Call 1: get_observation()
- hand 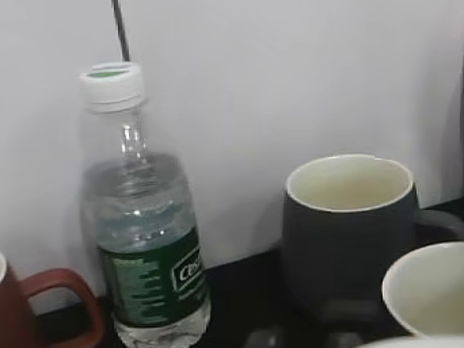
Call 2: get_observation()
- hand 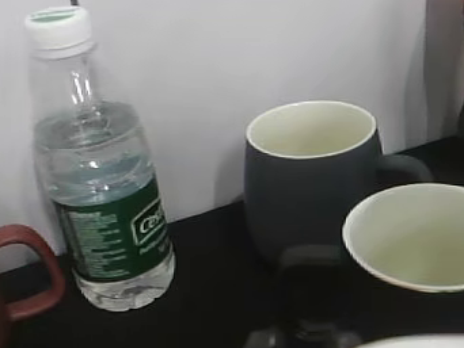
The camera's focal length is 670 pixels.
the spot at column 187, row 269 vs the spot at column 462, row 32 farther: the spot at column 462, row 32
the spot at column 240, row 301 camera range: 15.2 in
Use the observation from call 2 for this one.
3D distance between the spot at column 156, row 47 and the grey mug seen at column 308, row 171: 5.1 in
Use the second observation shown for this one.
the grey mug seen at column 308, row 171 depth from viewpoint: 14.7 in
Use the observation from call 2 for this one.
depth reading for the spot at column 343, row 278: 11.8 in
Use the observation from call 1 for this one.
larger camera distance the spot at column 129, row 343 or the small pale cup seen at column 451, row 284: the spot at column 129, row 343
